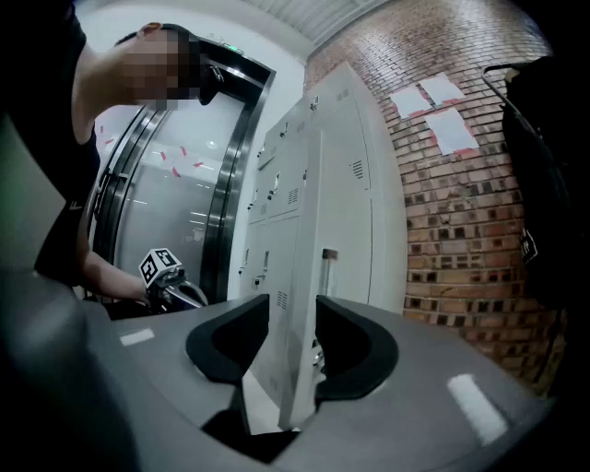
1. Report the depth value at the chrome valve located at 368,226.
I don't see any chrome valve in this image.
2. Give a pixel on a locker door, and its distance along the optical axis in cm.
300,230, 53.2 centimeters
